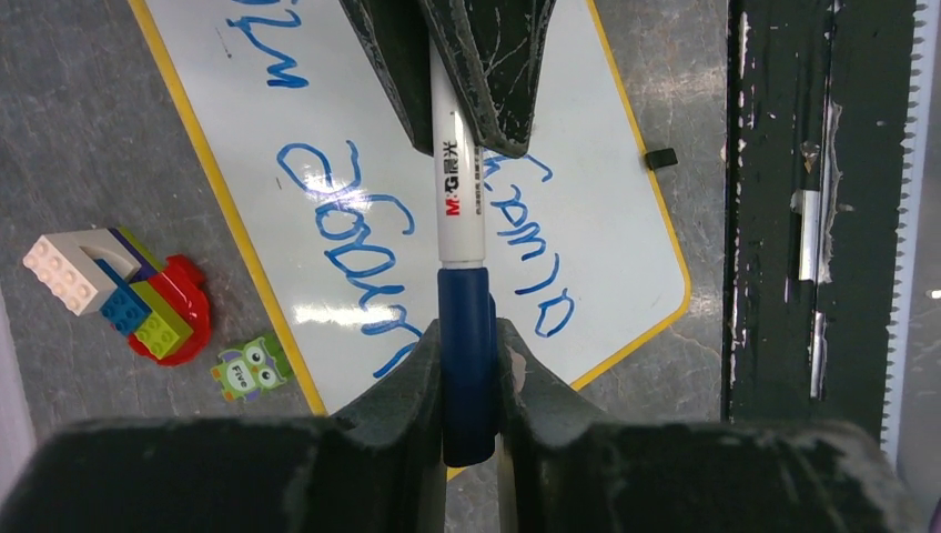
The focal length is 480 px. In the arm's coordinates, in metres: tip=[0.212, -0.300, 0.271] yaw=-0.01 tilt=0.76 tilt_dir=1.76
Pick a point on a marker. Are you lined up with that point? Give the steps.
Marker: pixel (465, 302)
Spot straight below the gripper: (517, 265)
Gap right in the picture ≈ 0.009 m, after correcting for the viewing angle (in raw pixels, the point is left of the landing spot)
Gap up in the picture ≈ 0.019 m, after correcting for the viewing angle (in raw pixels, the point is below the landing spot)
Picture right, in the arm's axes = (cos(yaw), sin(yaw)) = (cos(-0.01), sin(-0.01)) = (1.000, -0.010)
Picture up, in the arm's axes = (-sin(yaw), cos(yaw)) = (0.010, 1.000)
Move = gap right × picture right + gap up × picture up = 0.009 × (1.000, -0.010) + 0.019 × (0.010, 1.000) = (0.009, 0.019) m
Target = tip + move = (0.212, -0.300) + (0.009, 0.019) = (0.221, -0.281) m
Distance to move = √(0.009² + 0.019²) = 0.021 m
Lined up (within 0.02 m)? 0.021 ≥ 0.02, so no
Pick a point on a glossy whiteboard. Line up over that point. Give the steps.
Glossy whiteboard: pixel (322, 172)
Spot straight below the gripper: (517, 265)
Gap right in the picture ≈ -0.092 m
Gap up in the picture ≈ 0.053 m
Picture right, in the arm's axes = (cos(yaw), sin(yaw)) = (cos(-0.01), sin(-0.01)) = (1.000, -0.010)
Picture up, in the arm's axes = (-sin(yaw), cos(yaw)) = (0.010, 1.000)
Move = gap right × picture right + gap up × picture up = -0.092 × (1.000, -0.010) + 0.053 × (0.010, 1.000) = (-0.091, 0.054) m
Target = tip + move = (0.212, -0.300) + (-0.091, 0.054) = (0.121, -0.246) m
Distance to move = √((-0.091)² + 0.054²) = 0.106 m
Lined up before moving (within 0.02 m)? 0.106 ≥ 0.02, so no
